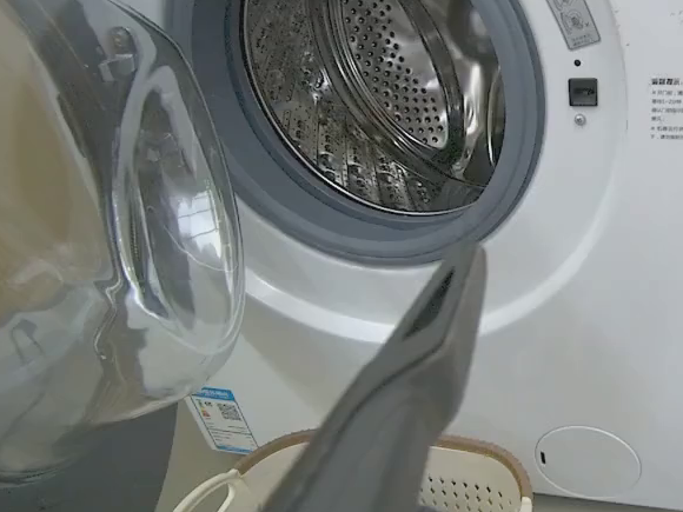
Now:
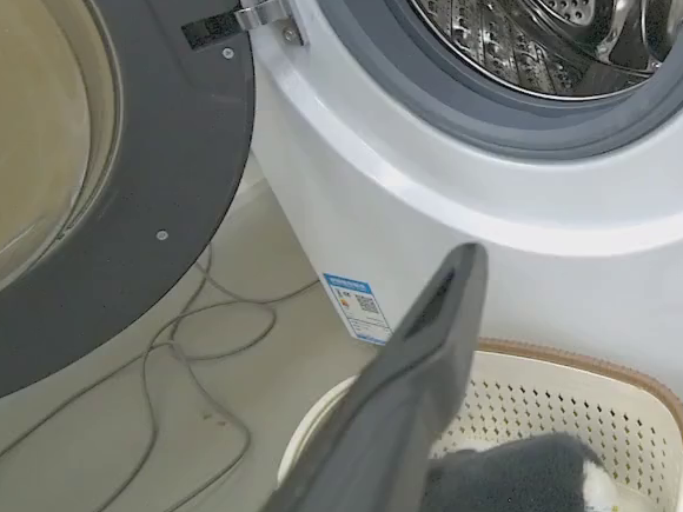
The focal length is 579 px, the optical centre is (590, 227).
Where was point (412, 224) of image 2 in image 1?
[278, 328]
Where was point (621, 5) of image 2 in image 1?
[471, 129]
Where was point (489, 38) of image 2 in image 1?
[353, 160]
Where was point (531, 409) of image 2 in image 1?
hidden
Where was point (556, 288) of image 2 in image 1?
hidden
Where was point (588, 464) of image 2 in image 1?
out of view
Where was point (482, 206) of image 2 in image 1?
[343, 307]
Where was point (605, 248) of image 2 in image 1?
hidden
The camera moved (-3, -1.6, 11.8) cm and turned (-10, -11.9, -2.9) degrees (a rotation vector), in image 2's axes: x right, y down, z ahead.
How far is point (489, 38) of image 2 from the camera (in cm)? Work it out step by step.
Same point in image 1: (353, 160)
Lens distortion: small
With the camera's turn undone = (353, 160) rotated by (10, 11.9, 2.9) degrees = (484, 53)
Shift in y = 53 - 38 = 15 px
Pixels from centre = 53 - 227 = -174 px
Depth = (focal length * move down - pixels from centre * move ahead) / shift = (579 * (-1.6) - (-174) * 11.8) / 15 = (-926.4 - (-2053.2)) / 15 = 1126.8 / 15 = 75.1 cm
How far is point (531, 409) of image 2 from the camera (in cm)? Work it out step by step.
Same point in image 1: hidden, so can't triangulate
Depth by eye ~ 54.3 cm
